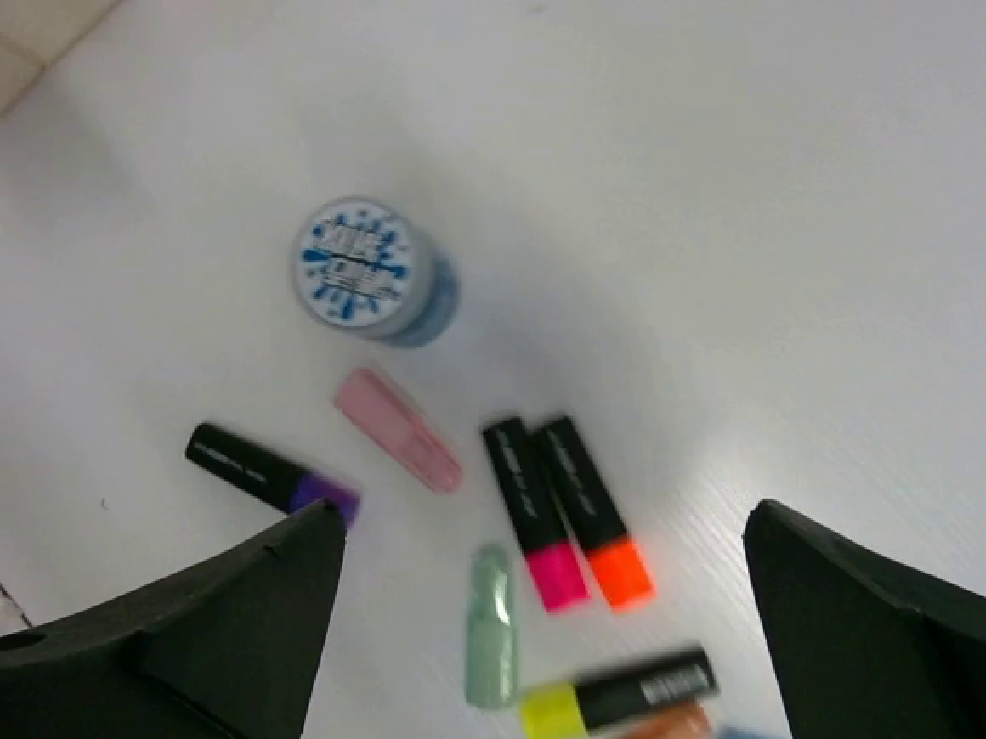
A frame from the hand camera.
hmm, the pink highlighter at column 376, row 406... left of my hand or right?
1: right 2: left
2
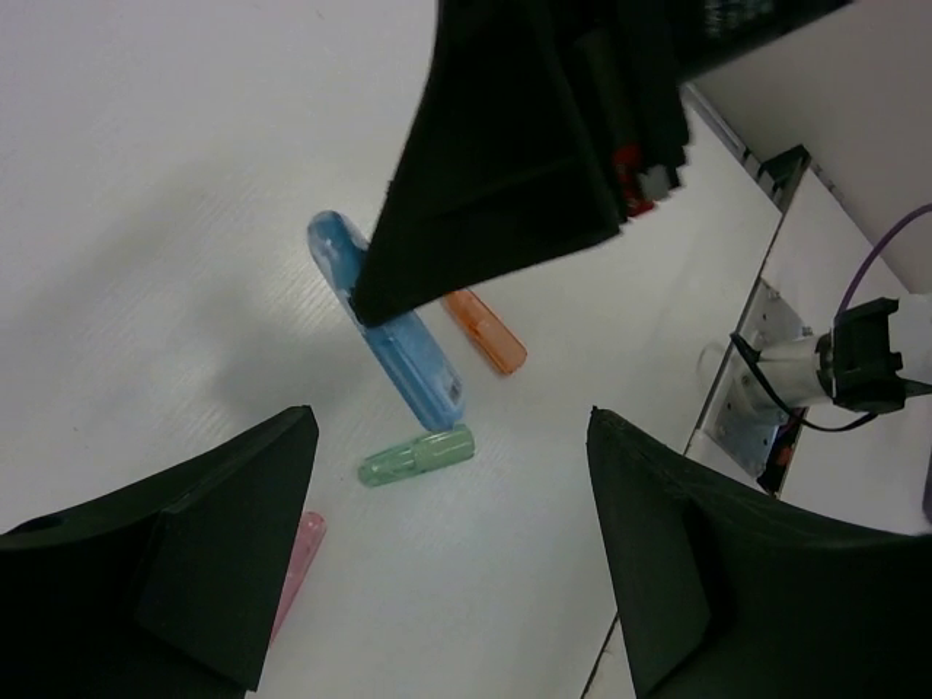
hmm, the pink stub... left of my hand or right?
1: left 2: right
1
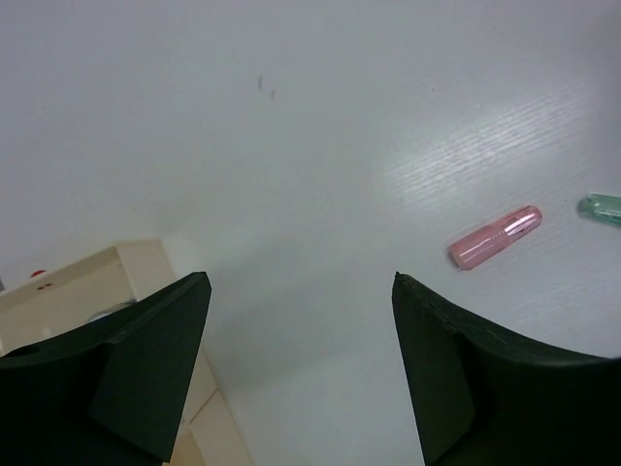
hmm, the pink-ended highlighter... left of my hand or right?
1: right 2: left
1
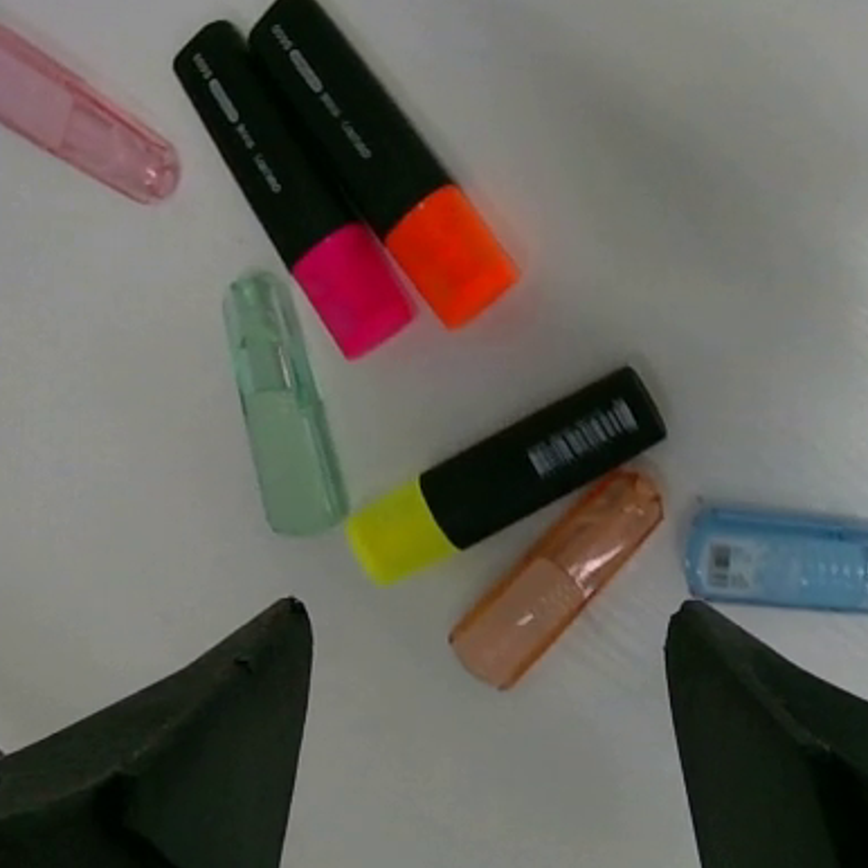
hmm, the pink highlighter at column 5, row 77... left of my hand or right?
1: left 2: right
1
